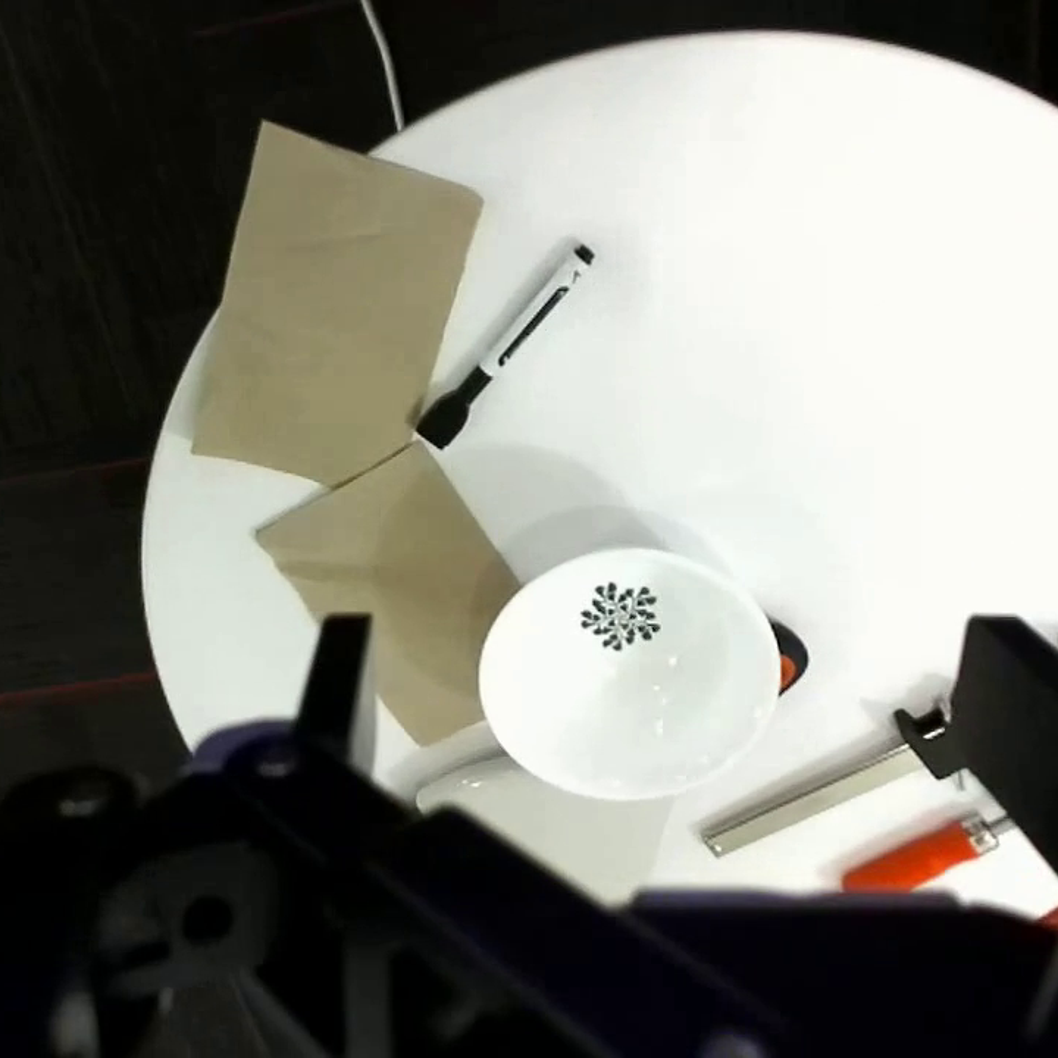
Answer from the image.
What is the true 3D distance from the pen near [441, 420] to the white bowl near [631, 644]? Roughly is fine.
169 millimeters.
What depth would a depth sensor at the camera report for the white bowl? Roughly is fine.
590 millimeters.
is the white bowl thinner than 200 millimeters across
Yes.
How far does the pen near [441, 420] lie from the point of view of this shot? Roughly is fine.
521 millimeters.
